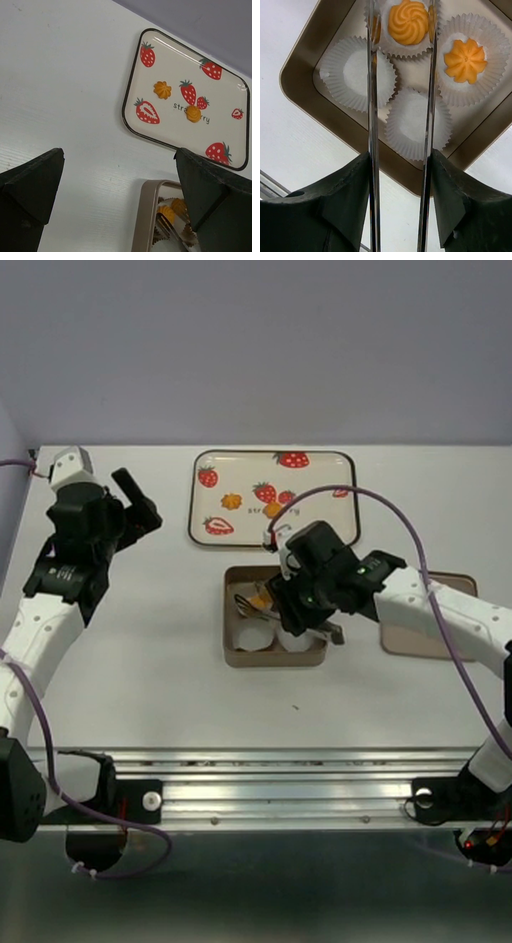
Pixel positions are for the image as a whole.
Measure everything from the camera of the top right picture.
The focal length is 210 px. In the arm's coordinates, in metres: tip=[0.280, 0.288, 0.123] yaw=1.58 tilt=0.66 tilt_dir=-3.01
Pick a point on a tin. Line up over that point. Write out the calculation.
Tin: pixel (295, 84)
Where the gripper would land: (411, 128)
Gap right in the picture ≈ -0.109 m
Gap up in the picture ≈ 0.051 m
Picture right, in the arm's axes = (cos(yaw), sin(yaw)) = (cos(1.58), sin(1.58)) = (-0.009, 1.000)
Picture up, in the arm's axes = (-sin(yaw), cos(yaw)) = (-1.000, -0.009)
Move = gap right · picture right + gap up · picture up = -0.109 · (-0.009, 1.000) + 0.051 · (-1.000, -0.009) = (-0.050, -0.109) m
Goal = tip + move = (0.280, 0.288) + (-0.050, -0.109) = (0.230, 0.179) m
Distance to move = √((-0.050)² + (-0.109)²) = 0.120 m
Lined up before the move (within 0.02 m)? 0.120 ≥ 0.02, so no
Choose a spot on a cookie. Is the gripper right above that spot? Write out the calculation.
Cookie: pixel (407, 21)
Where the gripper would land: (411, 128)
Gap right in the picture ≈ -0.001 m
Gap up in the picture ≈ 0.107 m
Picture right, in the arm's axes = (cos(yaw), sin(yaw)) = (cos(1.58), sin(1.58)) = (-0.009, 1.000)
Picture up, in the arm's axes = (-sin(yaw), cos(yaw)) = (-1.000, -0.009)
Move = gap right · picture right + gap up · picture up = -0.001 · (-0.009, 1.000) + 0.107 · (-1.000, -0.009) = (-0.107, -0.002) m
Goal = tip + move = (0.280, 0.288) + (-0.107, -0.002) = (0.173, 0.286) m
Distance to move = √((-0.107)² + (-0.002)²) = 0.107 m
Lined up (within 0.02 m)? 0.107 ≥ 0.02, so no
